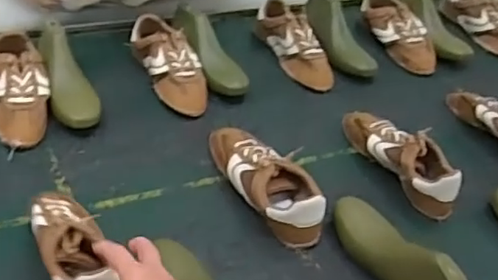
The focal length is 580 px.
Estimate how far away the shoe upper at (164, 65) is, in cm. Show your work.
Edges: (144, 14), (199, 117)
Physical size: about 19.7 cm
Size in the image = sqrt((199 - 144)^2 + (117 - 14)^2) = 117 px
Depth = focal length * physical size / size in the image = 580 * 19.7 / 117 = 97.7 cm
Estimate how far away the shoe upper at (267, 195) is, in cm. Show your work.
Edges: (215, 130), (317, 244)
Physical size: about 21.3 cm
Size in the image = sqrt((317 - 215)^2 + (244 - 130)^2) = 153 px
Depth = focal length * physical size / size in the image = 580 * 21.3 / 153 = 80.7 cm
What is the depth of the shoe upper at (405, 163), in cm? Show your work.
Edges: (346, 113), (449, 215)
Physical size: about 21.9 cm
Size in the image = sqrt((449 - 346)^2 + (215 - 113)^2) = 145 px
Depth = focal length * physical size / size in the image = 580 * 21.9 / 145 = 87.6 cm
